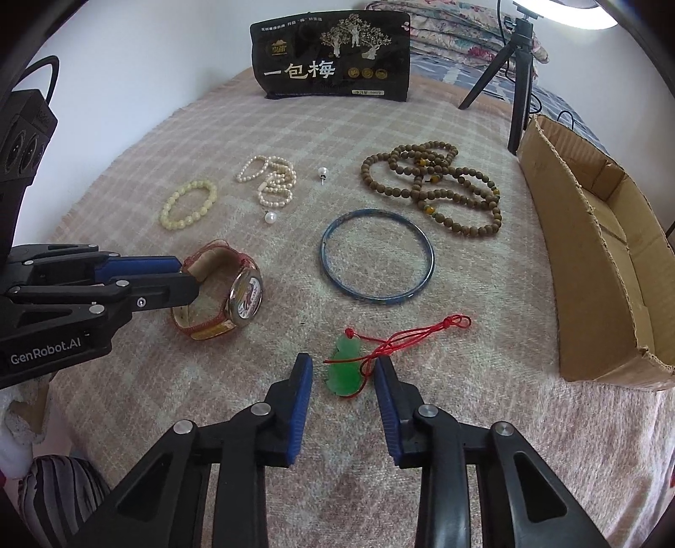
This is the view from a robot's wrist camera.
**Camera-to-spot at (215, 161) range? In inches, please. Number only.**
8.9

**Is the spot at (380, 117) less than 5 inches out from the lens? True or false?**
False

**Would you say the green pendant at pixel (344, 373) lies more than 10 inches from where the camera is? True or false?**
False

